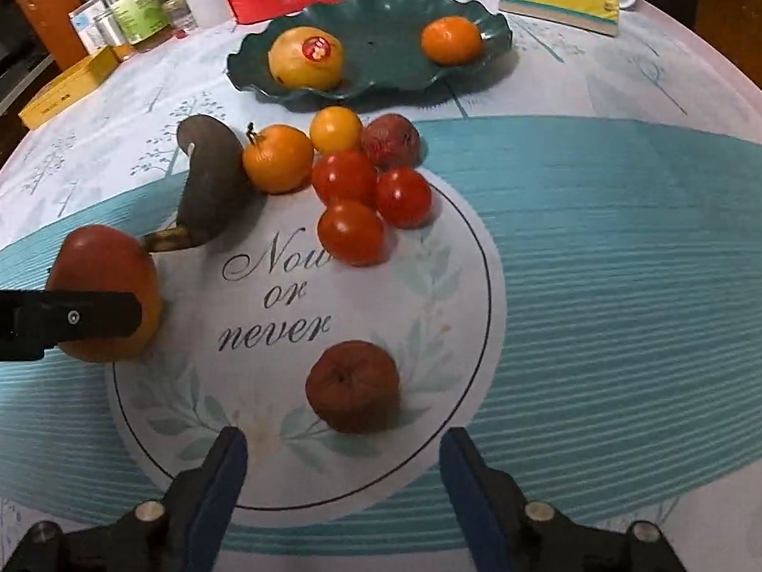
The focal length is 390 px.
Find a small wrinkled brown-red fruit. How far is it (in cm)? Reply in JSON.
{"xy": [354, 381], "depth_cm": 12.7}
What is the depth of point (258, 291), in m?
0.183
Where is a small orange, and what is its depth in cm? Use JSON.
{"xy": [449, 40], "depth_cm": 21.4}
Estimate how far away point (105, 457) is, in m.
0.160
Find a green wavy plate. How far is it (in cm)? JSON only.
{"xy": [379, 29], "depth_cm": 28.9}
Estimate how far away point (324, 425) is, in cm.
14.8
